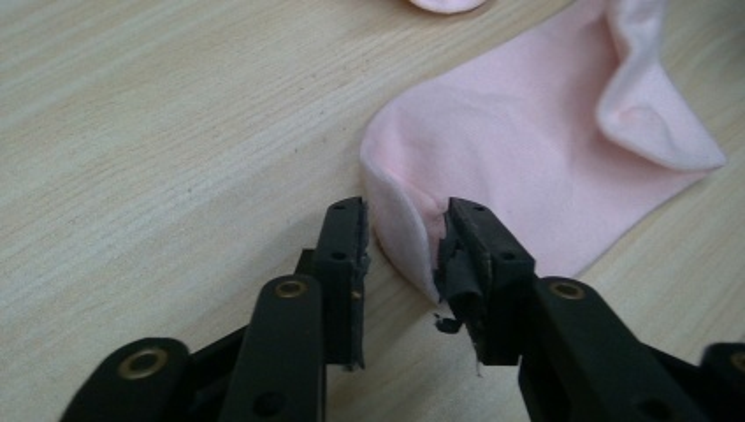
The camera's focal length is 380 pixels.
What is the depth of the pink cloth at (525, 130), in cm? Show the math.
Actual size: about 8.1 cm
Opposite edges: (486, 55), (593, 259)
Apparent size = sqrt((593 - 486)^2 + (259 - 55)^2) = 230 px
Distance from the camera = focal length * actual size / apparent size = 380 * 8.1 / 230 = 13.4 cm
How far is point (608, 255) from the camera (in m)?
0.125
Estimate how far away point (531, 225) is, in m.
0.114
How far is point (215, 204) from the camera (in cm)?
11.4
